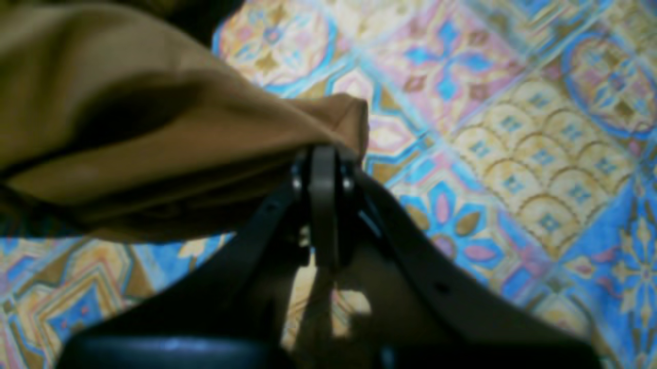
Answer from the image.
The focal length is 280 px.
Give me the range from the camera to the spot at x=91, y=306. Answer in meters. A rough figure will do.
Answer:
Its depth is about 0.15 m.
How far from the table at x=513, y=128 is the spot at x=638, y=321 in meters? A rough figure will do.
Answer:
About 0.13 m apart.
At what distance from the camera does the table at x=513, y=128 appear in meters? A rough figure will do.
Answer:
Looks like 0.18 m.
